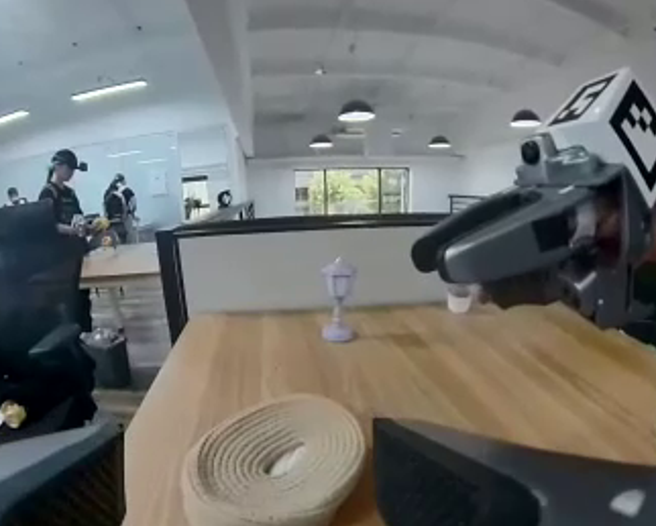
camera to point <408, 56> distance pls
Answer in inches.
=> That's 197.0 in.
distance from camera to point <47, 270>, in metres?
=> Close to 0.901 m.
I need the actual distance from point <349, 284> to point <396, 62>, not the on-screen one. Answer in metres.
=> Estimated: 5.948 m.
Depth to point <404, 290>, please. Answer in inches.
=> 38.8 in or so.
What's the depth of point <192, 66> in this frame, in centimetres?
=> Maybe 454.6 cm.
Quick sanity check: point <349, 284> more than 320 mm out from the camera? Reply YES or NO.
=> YES
